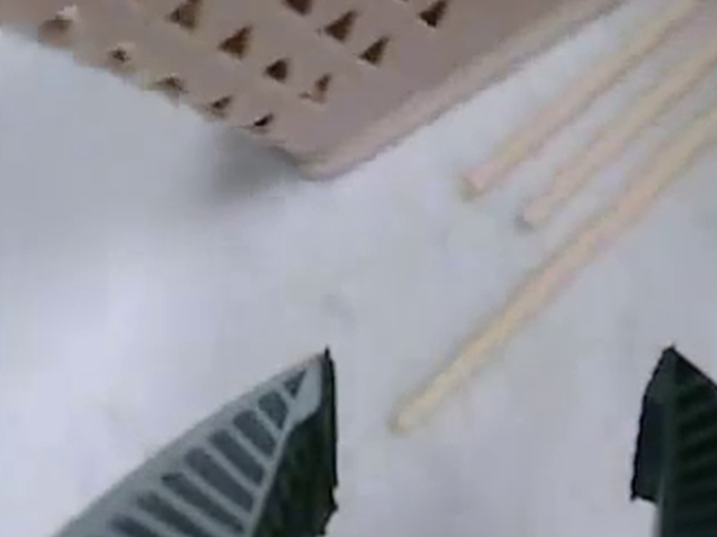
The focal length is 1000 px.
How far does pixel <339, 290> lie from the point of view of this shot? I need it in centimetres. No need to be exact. Around 23 centimetres.
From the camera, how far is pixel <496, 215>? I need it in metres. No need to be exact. Roughly 0.22 metres from the viewpoint.
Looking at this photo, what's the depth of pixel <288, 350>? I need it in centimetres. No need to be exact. Around 23 centimetres.
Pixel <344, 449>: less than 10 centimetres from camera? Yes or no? no
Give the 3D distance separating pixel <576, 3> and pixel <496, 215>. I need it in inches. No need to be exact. 2 inches
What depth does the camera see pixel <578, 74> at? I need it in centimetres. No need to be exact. It's roughly 21 centimetres from the lens.
